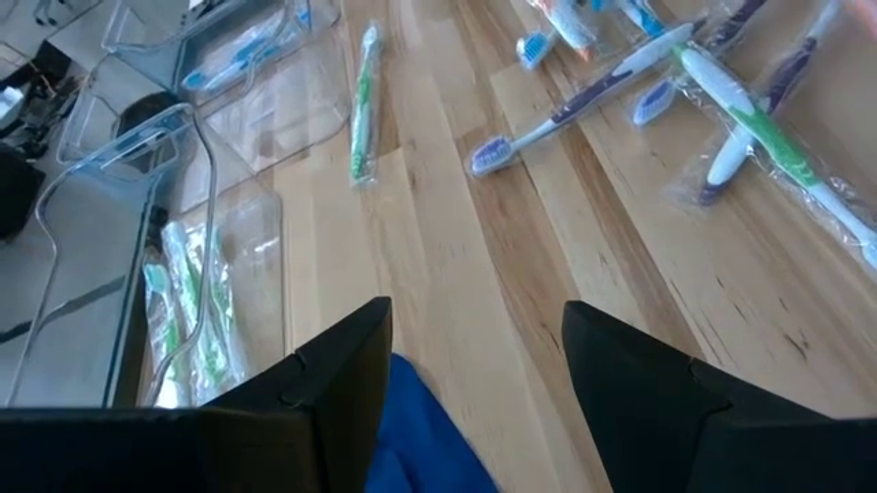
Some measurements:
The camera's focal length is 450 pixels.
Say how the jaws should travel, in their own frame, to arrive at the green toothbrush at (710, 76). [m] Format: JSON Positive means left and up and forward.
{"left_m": -0.149, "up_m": 0.064, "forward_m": 0.184}
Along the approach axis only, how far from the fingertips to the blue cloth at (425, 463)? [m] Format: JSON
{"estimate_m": 0.093}
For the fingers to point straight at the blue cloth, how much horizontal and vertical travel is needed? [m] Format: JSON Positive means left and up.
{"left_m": 0.019, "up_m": -0.139}
